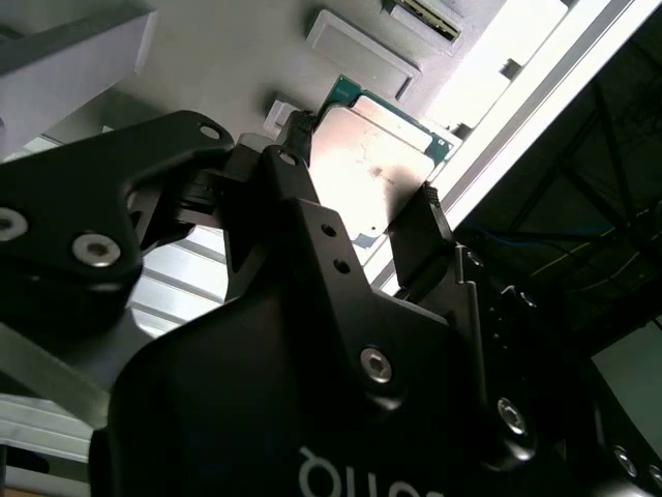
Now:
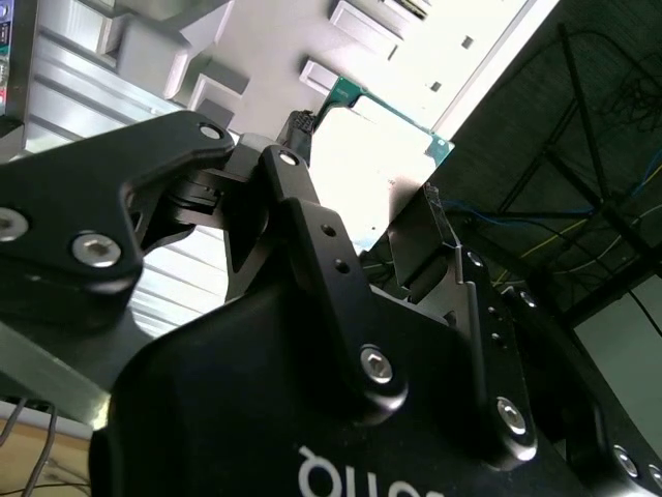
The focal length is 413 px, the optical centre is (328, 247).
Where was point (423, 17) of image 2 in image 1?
[452, 36]
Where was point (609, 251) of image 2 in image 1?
[626, 269]
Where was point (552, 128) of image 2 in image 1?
[568, 140]
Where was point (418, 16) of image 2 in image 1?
[444, 34]
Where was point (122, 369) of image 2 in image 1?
on the gripper
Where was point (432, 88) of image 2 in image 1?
[458, 134]
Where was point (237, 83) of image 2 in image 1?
hidden
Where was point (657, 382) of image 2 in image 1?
out of view
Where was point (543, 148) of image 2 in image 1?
[558, 161]
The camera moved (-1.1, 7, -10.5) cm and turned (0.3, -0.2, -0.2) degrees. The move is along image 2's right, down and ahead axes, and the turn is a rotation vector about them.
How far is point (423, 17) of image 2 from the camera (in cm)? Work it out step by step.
In image 1: (452, 36)
Lens distortion: small
Corrected for the turn = (452, 36) rotated by (-0.3, 0.2, 0.2) degrees = (454, 39)
Disparity in x = 454 - 423 = 31 px
Pixels from centre = 454 - 328 = 126 px
Depth = (focal length × move right - pixels from centre × move ahead) / disparity = (413 × (-1.1) - 126 × (-10.5)) / 31 = (-454.3 - (-1323)) / 31 = 868.7 / 31 = 28.0 cm
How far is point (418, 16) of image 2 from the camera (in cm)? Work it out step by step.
In image 1: (444, 34)
Lens distortion: small
Corrected for the turn = (444, 34) rotated by (-0.3, 0.2, 0.2) degrees = (446, 37)
Disparity in x = 446 - 418 = 28 px
Pixels from centre = 446 - 328 = 118 px
Depth = (focal length × move right - pixels from centre × move ahead) / disparity = (413 × (-1.1) - 118 × (-10.5)) / 28 = (-454.3 - (-1239)) / 28 = 784.7 / 28 = 28.0 cm
